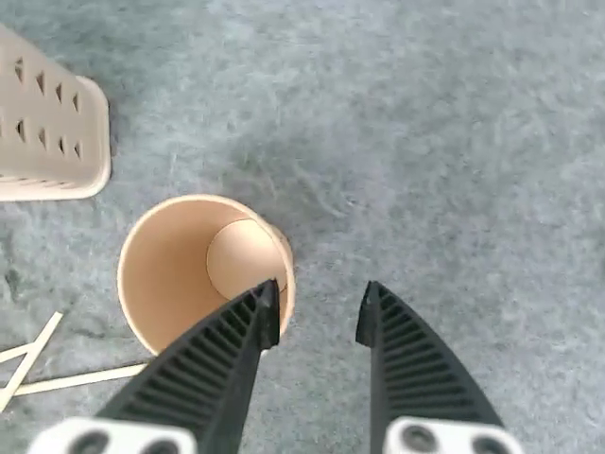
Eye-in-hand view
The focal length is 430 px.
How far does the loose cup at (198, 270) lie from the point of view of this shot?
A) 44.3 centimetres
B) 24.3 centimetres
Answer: B
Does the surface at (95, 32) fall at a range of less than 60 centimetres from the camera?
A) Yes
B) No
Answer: A
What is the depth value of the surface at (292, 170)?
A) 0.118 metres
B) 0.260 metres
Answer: B
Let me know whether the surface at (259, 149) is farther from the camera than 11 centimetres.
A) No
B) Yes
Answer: B
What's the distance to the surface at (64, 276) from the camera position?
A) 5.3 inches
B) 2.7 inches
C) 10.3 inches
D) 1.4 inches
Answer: C
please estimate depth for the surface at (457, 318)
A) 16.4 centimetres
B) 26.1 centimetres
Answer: B
